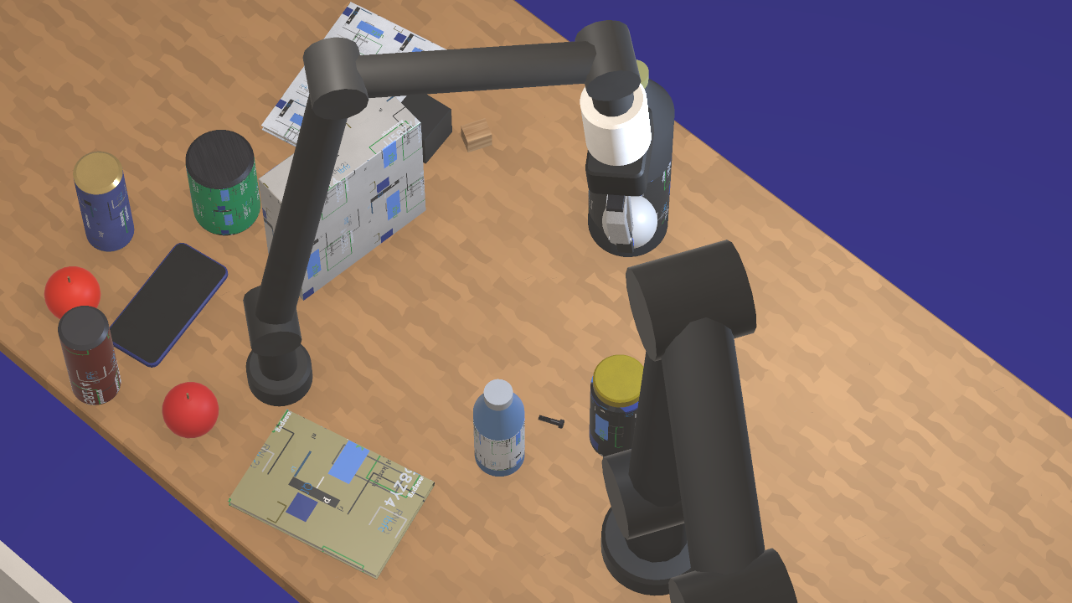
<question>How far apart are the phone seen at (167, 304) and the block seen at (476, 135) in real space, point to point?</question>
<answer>0.39 metres.</answer>
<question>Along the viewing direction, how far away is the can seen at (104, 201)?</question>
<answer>3.92 metres.</answer>
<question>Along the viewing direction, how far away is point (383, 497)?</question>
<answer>3.87 metres.</answer>
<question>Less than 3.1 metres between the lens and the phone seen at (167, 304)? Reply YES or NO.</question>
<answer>NO.</answer>
